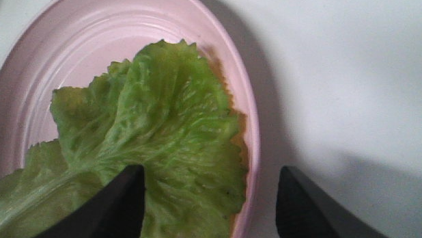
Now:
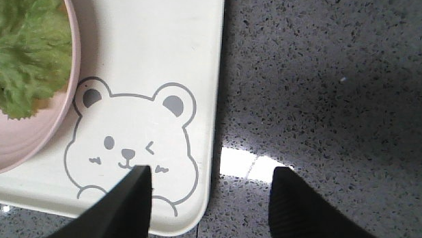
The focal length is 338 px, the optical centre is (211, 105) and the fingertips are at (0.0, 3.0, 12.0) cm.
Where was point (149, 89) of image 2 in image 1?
out of view
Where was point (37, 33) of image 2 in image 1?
[187, 161]
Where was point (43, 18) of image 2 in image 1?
[204, 146]
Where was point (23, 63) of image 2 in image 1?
[151, 198]
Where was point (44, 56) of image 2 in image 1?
[185, 197]
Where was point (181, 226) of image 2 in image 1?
out of view
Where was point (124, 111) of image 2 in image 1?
out of view
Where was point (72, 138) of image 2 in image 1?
out of view
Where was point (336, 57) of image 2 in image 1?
out of view
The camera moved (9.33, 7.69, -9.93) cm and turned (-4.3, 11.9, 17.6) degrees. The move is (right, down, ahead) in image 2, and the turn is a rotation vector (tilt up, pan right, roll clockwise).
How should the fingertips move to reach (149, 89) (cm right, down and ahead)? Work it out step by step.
In image 1: out of view, so can't triangulate
Estimated depth ≈ 25.4 cm
Right of the camera = (x - centre x) · depth / focal length = (149 - 211) · 25.4 / 338 = -4.7 cm
Down from the camera = (y - centre y) · depth / focal length = (89 - 105) · 25.4 / 338 = -1.2 cm
From the fingertips = (right, down, depth) - fingertips = (-4.7, -1.2, 25.4) - (0.0, 3.0, 12.0) = (-4.7, -4.2, 13.4) cm
Would the fingertips close on that exact spot? no
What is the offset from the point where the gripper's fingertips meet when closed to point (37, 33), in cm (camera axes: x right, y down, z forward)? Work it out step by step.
In image 1: (187, 161)
Lens distortion: small
Corrected for the turn = (187, 161) rotated by (4.3, -11.9, -17.6) degrees = (131, 152)
Shift in y = 152 - 33 = 119 px
Pixels from centre = 152 - 105 = 47 px
Depth = (focal length · move down - pixels from centre · move ahead) / shift = (338 · 7.69 - 47 · (-9.93)) / 119 = (2599.22 - (-466.71)) / 119 = 3065.93 / 119 = 25.8 cm
Right of the camera ≈ -13.1 cm
Down from the camera ≈ -5.4 cm
From the fingertips = (right, down, depth) - fingertips = (-13.1, -5.4, 25.8) - (0.0, 3.0, 12.0) = (-13.1, -8.4, 13.8) cm
Would the fingertips close on that exact spot? no
